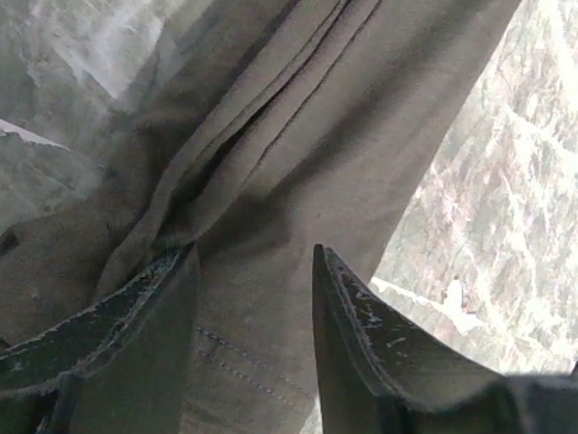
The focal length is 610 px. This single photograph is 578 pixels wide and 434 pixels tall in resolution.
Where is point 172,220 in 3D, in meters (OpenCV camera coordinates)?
(-0.028, 0.001, 0.144)

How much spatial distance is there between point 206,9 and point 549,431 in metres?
0.128

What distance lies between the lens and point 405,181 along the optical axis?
0.186 m

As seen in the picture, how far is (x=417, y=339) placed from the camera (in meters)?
0.090

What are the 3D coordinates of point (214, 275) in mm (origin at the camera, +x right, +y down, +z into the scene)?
(-19, 15, 155)

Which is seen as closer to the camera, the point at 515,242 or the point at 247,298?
the point at 247,298

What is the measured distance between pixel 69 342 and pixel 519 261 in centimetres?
21.3

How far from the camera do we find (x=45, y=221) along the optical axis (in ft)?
0.429

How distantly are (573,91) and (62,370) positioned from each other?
233 millimetres

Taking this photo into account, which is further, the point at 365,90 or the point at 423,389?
the point at 365,90

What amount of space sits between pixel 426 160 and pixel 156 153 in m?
0.090

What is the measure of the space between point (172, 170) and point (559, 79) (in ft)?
0.560

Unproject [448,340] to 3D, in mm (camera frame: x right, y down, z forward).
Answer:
(63, 48, 241)

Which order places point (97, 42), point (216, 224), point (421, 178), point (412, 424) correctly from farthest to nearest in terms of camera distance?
point (421, 178), point (216, 224), point (97, 42), point (412, 424)

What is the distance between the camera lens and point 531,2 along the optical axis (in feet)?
0.698

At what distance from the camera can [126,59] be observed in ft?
0.433

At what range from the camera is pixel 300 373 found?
0.575ft

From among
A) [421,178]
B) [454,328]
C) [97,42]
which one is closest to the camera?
[97,42]

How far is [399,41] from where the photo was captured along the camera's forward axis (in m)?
0.169

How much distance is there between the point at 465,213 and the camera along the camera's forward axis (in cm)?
22.4

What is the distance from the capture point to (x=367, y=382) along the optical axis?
0.228ft

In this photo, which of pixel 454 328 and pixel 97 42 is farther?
pixel 454 328

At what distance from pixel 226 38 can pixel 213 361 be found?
0.271 ft
